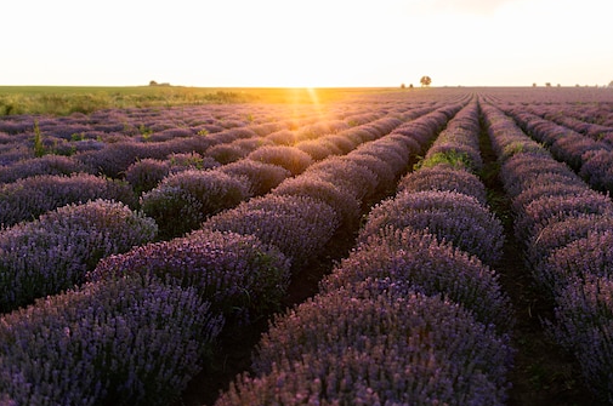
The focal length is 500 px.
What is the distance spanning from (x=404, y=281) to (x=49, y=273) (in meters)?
2.60

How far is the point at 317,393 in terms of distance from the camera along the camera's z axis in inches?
69.3

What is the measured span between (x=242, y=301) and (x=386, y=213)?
180cm

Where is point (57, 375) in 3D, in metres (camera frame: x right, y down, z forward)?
(-1.09, 0.75, 2.26)

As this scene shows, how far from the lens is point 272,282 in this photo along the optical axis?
150 inches

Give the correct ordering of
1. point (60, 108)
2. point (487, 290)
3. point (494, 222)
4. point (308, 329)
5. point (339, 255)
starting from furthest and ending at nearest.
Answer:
point (60, 108) → point (339, 255) → point (494, 222) → point (487, 290) → point (308, 329)

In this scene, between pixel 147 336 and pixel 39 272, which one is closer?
pixel 147 336

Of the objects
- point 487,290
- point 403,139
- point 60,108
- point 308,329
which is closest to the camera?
point 308,329

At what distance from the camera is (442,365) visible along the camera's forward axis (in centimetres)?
210

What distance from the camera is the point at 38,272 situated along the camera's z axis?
3737mm

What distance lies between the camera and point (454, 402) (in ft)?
6.22

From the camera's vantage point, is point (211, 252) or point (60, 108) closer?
point (211, 252)

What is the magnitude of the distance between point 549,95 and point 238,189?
63330mm

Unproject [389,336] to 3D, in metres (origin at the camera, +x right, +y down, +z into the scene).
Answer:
(0.38, 0.61, 2.27)

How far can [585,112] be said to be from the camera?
2437cm

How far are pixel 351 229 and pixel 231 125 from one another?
42.7 feet

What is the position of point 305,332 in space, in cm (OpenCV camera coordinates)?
(0, 65, 250)

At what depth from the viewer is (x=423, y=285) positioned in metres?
3.10

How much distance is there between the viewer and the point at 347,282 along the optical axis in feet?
10.2

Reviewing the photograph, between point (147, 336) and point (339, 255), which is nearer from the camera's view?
point (147, 336)

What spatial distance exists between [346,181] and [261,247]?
10.8ft

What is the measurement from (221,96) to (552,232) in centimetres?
4870

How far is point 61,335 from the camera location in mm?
2510
